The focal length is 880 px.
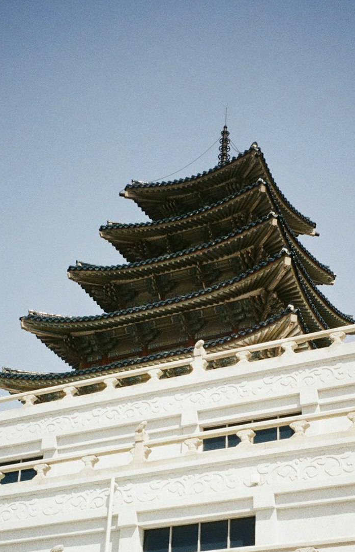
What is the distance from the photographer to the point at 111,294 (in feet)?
118

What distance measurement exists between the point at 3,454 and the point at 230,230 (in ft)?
46.6

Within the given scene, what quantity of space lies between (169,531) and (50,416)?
26.2 feet

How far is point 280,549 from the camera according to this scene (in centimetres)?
1494

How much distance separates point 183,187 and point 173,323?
292 inches

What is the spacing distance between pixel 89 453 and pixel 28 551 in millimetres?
2760

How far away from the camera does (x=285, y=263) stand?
95.2 ft

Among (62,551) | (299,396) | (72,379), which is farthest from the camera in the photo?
(72,379)

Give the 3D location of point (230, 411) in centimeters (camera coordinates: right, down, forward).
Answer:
(141, 365, 2346)

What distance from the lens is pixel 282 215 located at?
3768 cm

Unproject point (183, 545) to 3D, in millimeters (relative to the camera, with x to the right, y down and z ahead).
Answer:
(128, 5917, 19068)

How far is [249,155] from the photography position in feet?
116

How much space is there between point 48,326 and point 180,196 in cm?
846

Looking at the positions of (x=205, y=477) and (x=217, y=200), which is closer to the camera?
(x=205, y=477)

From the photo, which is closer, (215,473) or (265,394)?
(215,473)

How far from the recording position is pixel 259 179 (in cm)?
3408

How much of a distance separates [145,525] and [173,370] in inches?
380

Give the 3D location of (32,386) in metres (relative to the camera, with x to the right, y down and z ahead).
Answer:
(-5.45, 4.18, 33.01)

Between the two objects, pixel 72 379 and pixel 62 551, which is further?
pixel 72 379

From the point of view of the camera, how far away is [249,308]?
30.6 m

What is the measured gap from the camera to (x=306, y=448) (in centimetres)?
1868

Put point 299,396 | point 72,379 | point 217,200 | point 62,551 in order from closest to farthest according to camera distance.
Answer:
point 62,551 < point 299,396 < point 72,379 < point 217,200

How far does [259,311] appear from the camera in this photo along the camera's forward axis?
30.5m
